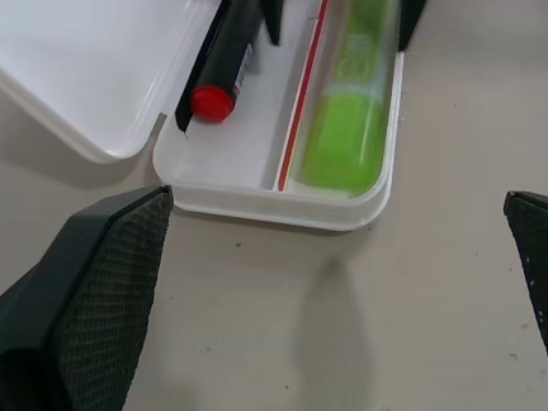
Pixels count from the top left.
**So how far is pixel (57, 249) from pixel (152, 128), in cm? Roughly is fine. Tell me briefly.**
Pixel (57, 249) and pixel (152, 128) are 13 cm apart.

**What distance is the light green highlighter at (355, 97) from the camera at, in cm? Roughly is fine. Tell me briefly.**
The distance from the camera to the light green highlighter at (355, 97) is 21 cm.

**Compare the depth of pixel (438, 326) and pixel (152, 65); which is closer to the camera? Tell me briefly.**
Measured from the camera, the closer of pixel (438, 326) and pixel (152, 65) is pixel (438, 326).

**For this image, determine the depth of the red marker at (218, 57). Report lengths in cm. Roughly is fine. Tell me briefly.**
The estimated depth of the red marker at (218, 57) from the camera is 21 cm.

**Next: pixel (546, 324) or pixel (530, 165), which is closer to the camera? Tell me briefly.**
Checking pixel (546, 324) against pixel (530, 165), the one with less depth is pixel (546, 324).

